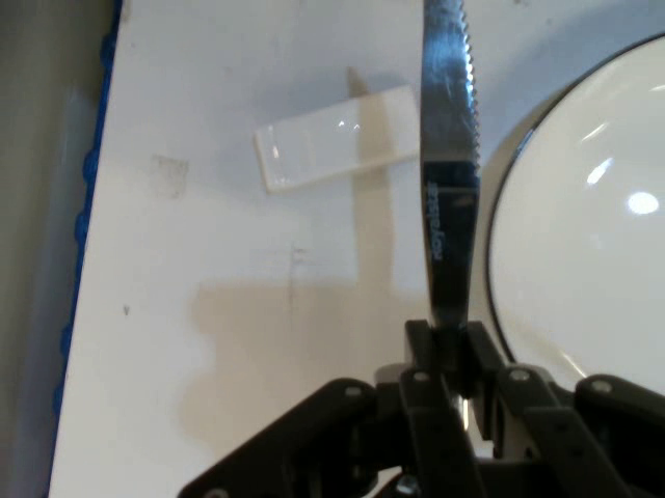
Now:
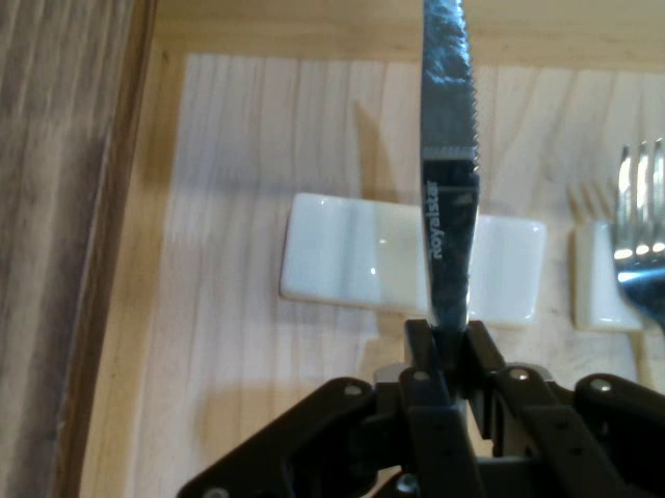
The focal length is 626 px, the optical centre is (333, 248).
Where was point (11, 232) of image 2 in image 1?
out of view
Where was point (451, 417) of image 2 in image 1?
on the gripper
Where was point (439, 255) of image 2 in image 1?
moved
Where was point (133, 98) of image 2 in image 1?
out of view
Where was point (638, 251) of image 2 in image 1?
out of view
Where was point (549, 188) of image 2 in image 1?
out of view
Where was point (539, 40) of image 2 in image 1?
out of view
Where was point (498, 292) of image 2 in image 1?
out of view
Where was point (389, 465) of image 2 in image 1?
moved
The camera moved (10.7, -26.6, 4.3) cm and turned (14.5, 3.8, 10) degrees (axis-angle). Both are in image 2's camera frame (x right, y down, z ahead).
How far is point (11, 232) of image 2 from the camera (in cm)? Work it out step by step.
In image 1: out of view, so can't triangulate
Estimated depth ≈ 17.6 cm
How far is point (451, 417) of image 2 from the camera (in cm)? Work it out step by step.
In image 1: it moves with the camera, so can't triangulate
Estimated depth ≈ 11.4 cm
